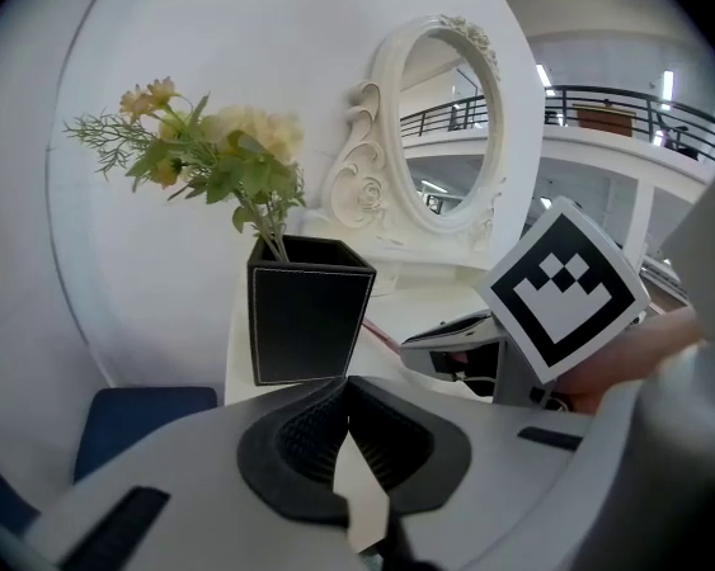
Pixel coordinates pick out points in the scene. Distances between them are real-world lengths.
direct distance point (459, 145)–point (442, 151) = 14.8 inches
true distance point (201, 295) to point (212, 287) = 1.3 inches
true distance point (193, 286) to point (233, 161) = 13.5 inches
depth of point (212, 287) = 13.7 inches
